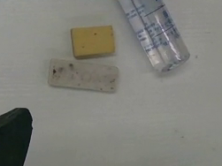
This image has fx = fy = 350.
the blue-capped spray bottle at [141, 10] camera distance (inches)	10.5
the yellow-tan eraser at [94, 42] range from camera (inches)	10.7
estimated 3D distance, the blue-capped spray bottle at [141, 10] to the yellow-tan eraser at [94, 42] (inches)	1.7
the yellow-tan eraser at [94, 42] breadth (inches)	0.9
